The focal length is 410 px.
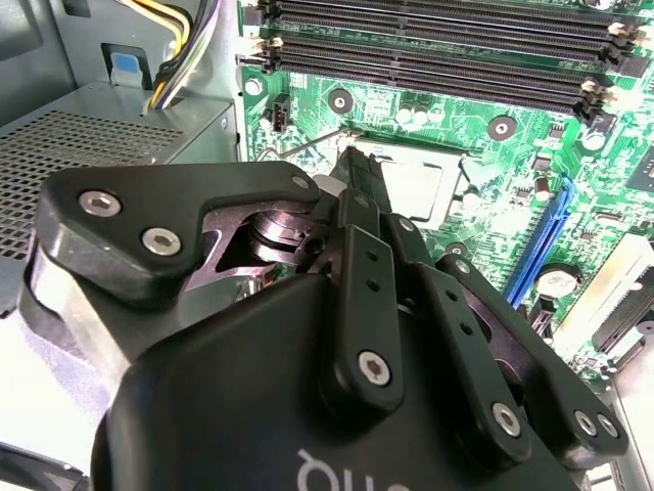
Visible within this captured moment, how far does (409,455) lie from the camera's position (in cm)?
6.5

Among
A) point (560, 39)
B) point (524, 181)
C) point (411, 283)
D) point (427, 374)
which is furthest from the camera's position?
point (524, 181)

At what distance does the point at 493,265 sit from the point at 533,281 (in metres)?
0.02

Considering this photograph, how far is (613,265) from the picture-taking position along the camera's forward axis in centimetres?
20.7

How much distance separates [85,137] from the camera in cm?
18.2

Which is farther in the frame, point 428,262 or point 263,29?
point 263,29

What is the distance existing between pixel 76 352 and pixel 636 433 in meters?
0.31

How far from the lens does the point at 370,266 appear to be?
3.74 inches

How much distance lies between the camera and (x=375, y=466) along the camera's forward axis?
2.40 inches

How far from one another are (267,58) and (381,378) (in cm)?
15.2

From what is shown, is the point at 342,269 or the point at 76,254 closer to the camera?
the point at 76,254

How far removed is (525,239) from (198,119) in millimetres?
182

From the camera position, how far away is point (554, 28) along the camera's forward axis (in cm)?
15.0

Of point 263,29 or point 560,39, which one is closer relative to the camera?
point 560,39

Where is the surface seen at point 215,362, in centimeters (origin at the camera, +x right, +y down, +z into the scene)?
(-1.7, 1.9, 6.3)

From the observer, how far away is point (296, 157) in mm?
221

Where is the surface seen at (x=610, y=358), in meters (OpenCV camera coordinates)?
(0.186, 0.074, 0.260)

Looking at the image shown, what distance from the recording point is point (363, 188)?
14.3 centimetres

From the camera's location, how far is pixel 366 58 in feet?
0.57

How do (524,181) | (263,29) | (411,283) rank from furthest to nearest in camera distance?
(524,181) > (263,29) > (411,283)

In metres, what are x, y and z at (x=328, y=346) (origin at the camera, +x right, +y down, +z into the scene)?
(0.001, 0.018, 0.072)

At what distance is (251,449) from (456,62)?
165 mm

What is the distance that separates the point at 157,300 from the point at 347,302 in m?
0.04
